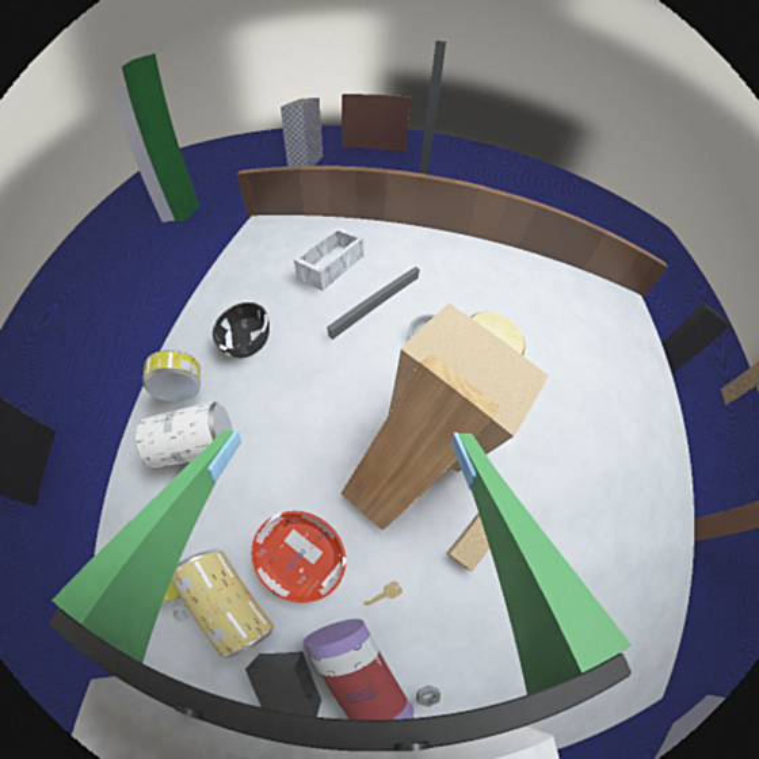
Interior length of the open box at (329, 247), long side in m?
0.100 m
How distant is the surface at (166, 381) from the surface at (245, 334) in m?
0.145 m
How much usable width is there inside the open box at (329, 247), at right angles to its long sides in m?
0.048 m
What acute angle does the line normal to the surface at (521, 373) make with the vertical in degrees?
0°
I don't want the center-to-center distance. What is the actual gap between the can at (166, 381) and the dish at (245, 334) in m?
0.037 m
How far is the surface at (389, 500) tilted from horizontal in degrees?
59°
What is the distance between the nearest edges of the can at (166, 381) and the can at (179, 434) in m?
0.034 m
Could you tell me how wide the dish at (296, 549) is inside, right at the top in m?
0.100 m
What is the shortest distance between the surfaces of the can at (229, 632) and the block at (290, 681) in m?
0.022 m
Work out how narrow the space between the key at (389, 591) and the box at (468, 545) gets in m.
0.064 m
